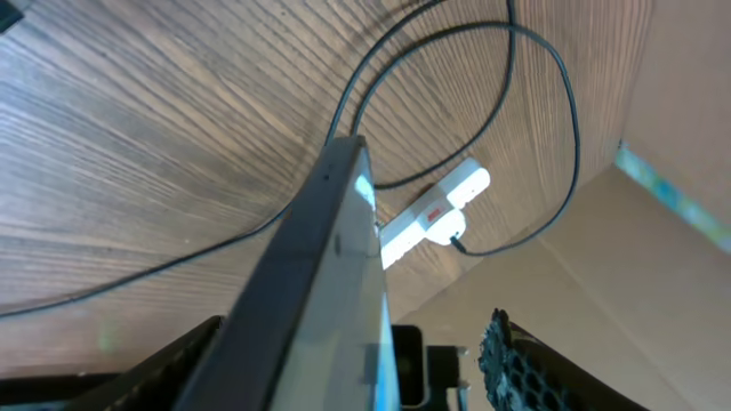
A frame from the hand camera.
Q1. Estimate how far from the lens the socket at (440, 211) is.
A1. The socket at (440, 211) sits about 17.4 in away.

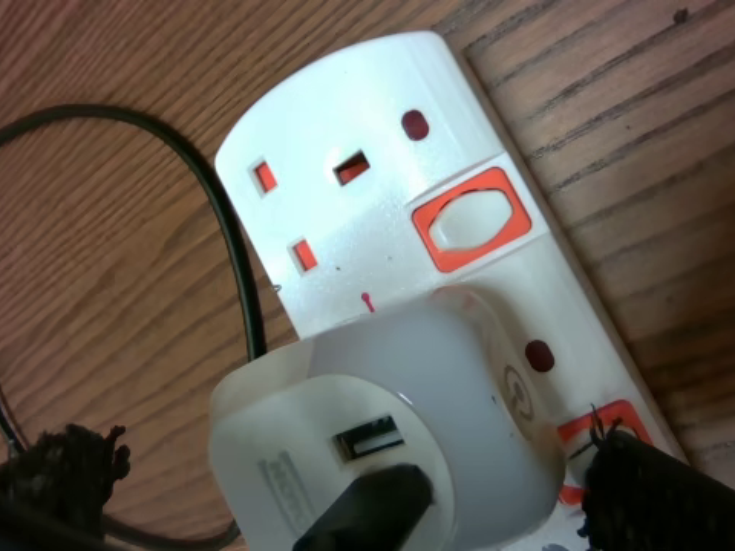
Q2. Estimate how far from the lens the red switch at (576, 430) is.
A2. The red switch at (576, 430) sits about 4.0 in away.

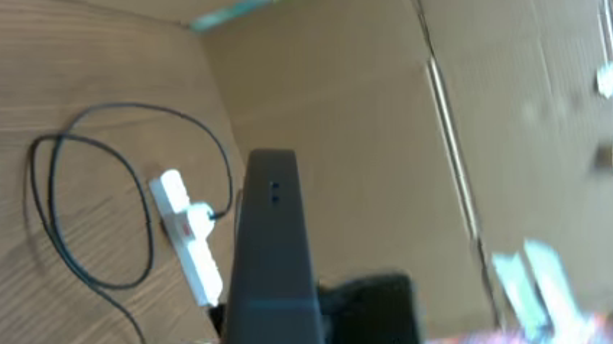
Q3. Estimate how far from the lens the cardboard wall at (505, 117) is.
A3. The cardboard wall at (505, 117) sits about 37.8 in away.

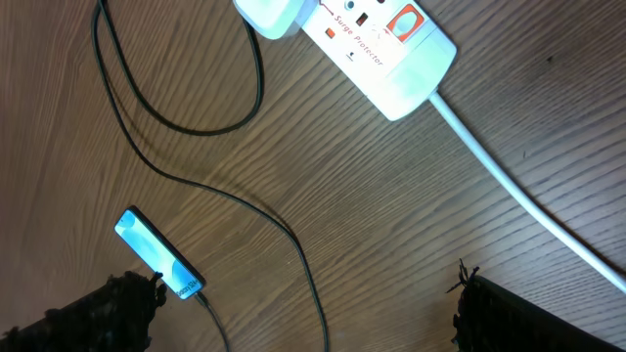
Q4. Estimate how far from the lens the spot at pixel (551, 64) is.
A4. The spot at pixel (551, 64) sits about 8.3 in away.

